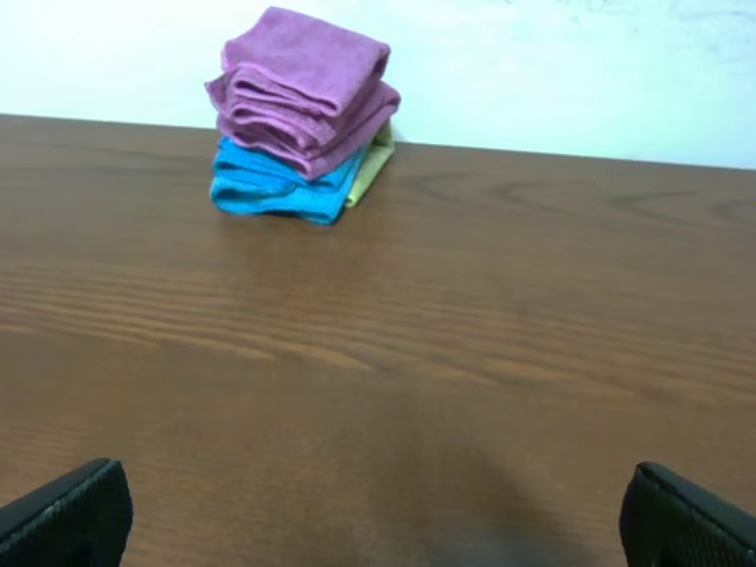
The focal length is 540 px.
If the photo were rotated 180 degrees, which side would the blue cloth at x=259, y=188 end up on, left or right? Right
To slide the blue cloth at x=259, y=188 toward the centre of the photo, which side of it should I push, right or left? Left
